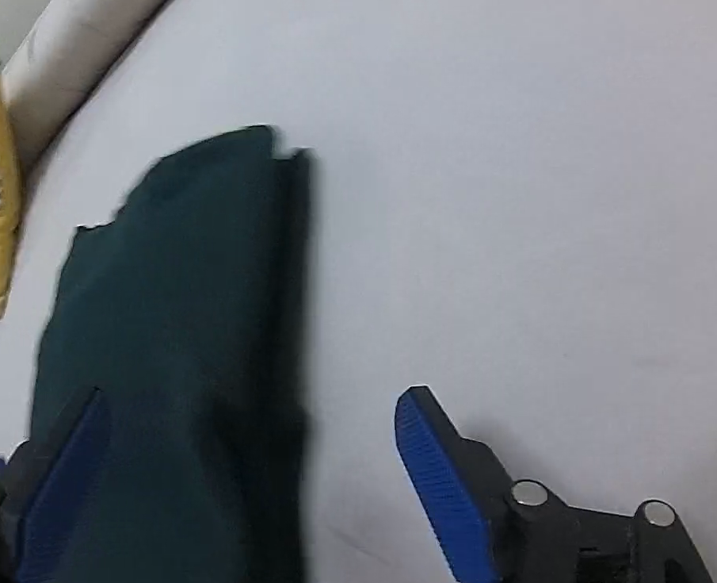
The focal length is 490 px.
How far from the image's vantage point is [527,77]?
0.572 feet

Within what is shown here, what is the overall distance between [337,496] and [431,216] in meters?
0.108

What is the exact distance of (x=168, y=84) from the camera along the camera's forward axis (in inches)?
16.28

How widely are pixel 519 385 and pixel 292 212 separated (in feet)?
0.453

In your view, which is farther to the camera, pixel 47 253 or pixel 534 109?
pixel 47 253

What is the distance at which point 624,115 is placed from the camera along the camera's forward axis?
144 millimetres

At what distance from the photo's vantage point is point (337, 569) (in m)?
0.152

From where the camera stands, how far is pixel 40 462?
2.94 inches

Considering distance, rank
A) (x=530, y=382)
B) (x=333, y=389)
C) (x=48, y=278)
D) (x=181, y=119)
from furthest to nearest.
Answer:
(x=48, y=278) > (x=181, y=119) > (x=333, y=389) > (x=530, y=382)

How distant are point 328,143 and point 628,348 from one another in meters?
0.171

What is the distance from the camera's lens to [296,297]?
0.692 ft

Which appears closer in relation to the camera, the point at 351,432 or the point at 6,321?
the point at 351,432

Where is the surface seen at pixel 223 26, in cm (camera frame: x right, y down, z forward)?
(-11.3, -24.2, 38.6)

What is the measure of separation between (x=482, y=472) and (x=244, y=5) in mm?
423

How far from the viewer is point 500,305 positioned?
15.5 centimetres

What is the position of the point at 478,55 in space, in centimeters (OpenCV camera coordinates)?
(5.8, -10.1, 19.4)

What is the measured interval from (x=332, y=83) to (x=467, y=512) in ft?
0.759

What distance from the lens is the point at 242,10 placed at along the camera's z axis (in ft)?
1.225

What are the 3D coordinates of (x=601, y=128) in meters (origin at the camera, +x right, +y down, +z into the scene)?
(0.088, -0.054, 0.149)

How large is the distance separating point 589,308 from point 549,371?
2.2 cm

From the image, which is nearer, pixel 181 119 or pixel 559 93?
pixel 559 93

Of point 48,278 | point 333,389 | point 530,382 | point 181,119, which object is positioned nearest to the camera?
point 530,382

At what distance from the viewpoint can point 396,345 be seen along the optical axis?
0.571 feet
